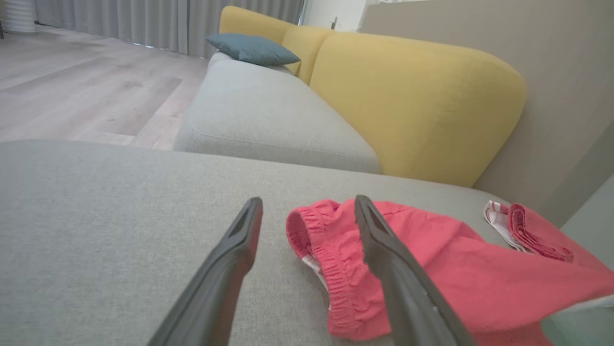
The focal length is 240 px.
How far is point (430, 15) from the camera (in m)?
1.04
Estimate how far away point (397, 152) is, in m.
0.71
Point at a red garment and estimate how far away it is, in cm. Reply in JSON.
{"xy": [504, 286], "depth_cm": 20.3}
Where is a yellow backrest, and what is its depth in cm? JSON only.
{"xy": [427, 96], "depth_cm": 61.9}
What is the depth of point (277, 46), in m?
1.61
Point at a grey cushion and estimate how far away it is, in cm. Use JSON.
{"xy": [259, 118], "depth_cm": 62.2}
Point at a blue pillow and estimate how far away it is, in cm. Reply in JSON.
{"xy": [252, 49], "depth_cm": 145.6}
